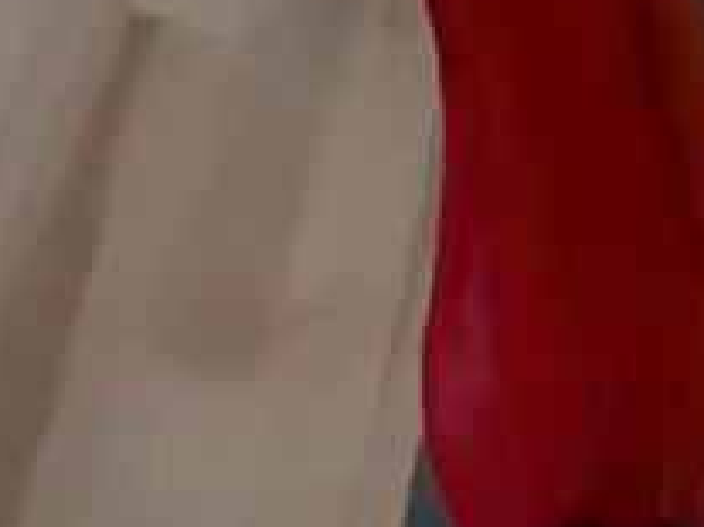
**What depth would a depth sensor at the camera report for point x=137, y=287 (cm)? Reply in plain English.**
The camera sees point x=137, y=287 at a depth of 44.1 cm.

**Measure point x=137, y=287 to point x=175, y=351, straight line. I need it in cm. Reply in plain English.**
distance from point x=137, y=287 to point x=175, y=351 is roughly 3.0 cm

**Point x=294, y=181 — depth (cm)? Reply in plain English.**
The distance from the camera to point x=294, y=181 comes out to 47.6 cm.

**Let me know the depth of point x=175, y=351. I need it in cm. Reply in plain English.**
The camera depth at point x=175, y=351 is 43.0 cm.

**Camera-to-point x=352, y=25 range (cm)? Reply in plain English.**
In this image, the depth of point x=352, y=25 is roughly 52.1 cm.

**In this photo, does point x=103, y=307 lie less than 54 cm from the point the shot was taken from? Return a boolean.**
true

